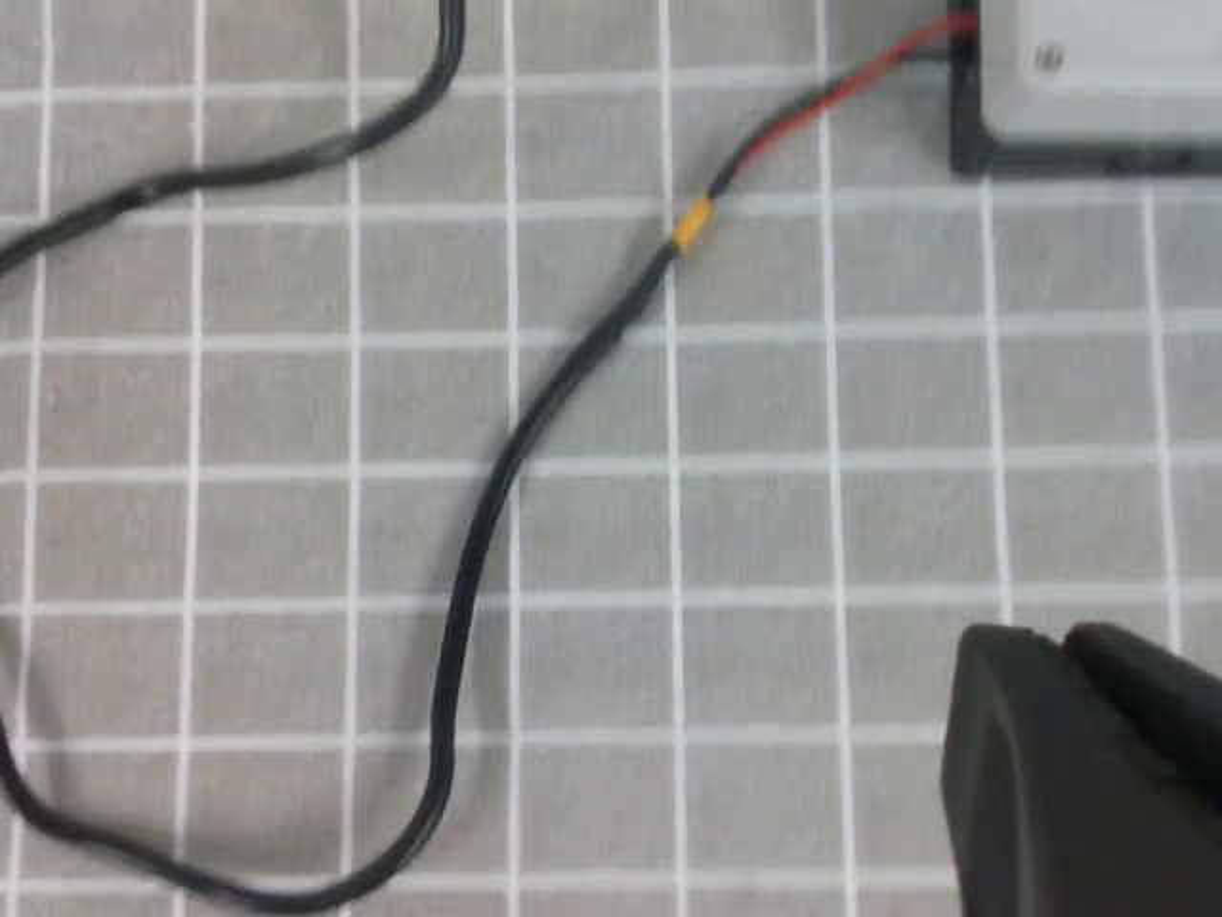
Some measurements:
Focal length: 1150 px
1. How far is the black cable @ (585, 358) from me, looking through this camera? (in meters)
Somewhere near 0.348 m.
